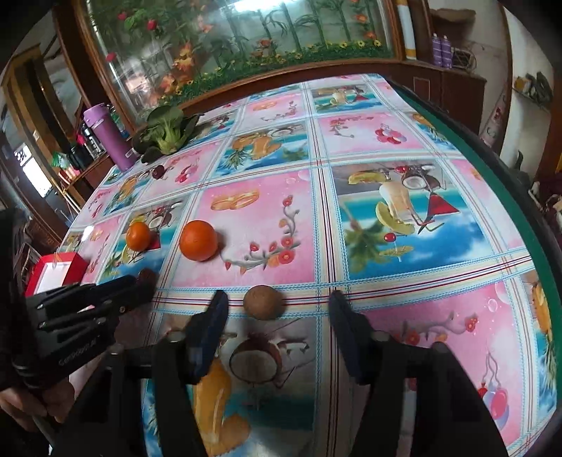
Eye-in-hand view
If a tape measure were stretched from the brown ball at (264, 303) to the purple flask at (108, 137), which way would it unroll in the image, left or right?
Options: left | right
left
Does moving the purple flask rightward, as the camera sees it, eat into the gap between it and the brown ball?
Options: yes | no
yes
